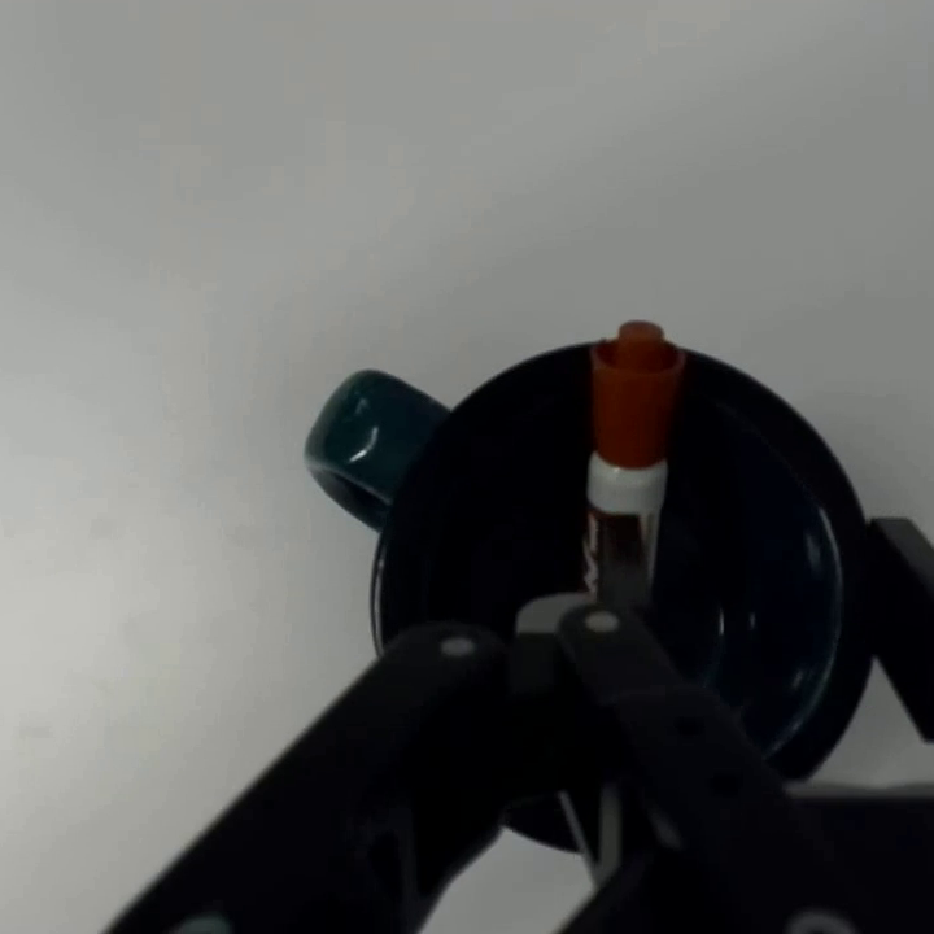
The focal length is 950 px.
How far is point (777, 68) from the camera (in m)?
0.332
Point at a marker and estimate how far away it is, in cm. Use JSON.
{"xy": [634, 361], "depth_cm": 19.0}
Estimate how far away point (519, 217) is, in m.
0.308
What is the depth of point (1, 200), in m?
0.289
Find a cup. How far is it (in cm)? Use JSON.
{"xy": [462, 481], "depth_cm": 19.7}
